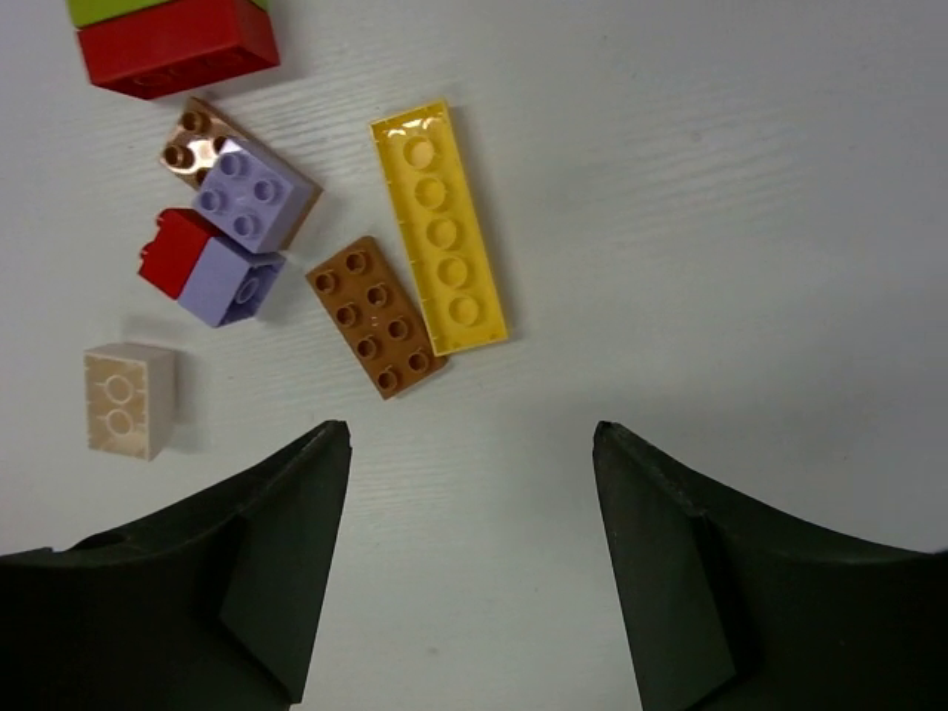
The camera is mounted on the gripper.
**Would pulling the red brick at 178,45 to the right bring it closer to the centre of the photo?**
Yes

**Suppose a fan blew on the beige brick at 126,397 from the side that faces away from the centre of the picture. Which way would it get pushed, right or left?**
Right

**Would the beige brick at 126,397 have to move rightward in the picture to reach its centre?**
Yes

